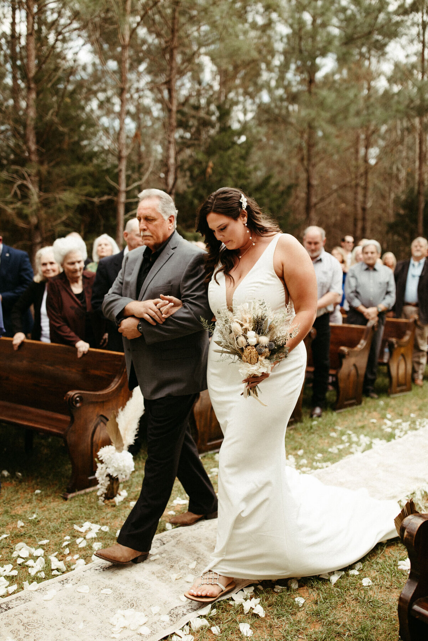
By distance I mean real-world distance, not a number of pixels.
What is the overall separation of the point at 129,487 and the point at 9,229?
1225 centimetres

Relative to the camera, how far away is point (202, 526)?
3.83 metres

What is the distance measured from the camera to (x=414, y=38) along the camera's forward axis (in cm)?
1730

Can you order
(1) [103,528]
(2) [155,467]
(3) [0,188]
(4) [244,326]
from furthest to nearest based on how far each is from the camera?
1. (3) [0,188]
2. (1) [103,528]
3. (2) [155,467]
4. (4) [244,326]

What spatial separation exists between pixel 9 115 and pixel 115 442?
40.9 ft

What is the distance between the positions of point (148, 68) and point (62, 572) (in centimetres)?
1716

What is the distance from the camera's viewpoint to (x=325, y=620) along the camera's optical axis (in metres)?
2.77

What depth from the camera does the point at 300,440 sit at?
5.92m

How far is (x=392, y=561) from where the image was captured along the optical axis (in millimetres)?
3312

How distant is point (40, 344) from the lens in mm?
5383

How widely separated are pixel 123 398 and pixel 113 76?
9.62m

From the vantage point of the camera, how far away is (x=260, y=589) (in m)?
3.06

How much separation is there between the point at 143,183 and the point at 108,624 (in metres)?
18.2

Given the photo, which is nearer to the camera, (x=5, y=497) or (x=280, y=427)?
(x=280, y=427)

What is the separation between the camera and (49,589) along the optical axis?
9.90 ft

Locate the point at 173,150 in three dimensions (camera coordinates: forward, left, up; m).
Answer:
(13.04, 1.00, 4.17)

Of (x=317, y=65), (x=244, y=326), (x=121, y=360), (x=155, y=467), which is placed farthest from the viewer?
(x=317, y=65)

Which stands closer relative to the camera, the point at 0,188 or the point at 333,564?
the point at 333,564

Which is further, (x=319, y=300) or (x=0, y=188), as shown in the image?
(x=0, y=188)

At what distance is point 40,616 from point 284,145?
2442 cm

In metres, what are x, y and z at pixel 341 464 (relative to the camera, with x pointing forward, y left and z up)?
(5.09, -1.22, -1.39)

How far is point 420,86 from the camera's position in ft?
53.0

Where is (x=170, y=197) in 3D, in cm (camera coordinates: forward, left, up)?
(324, 27, 75)
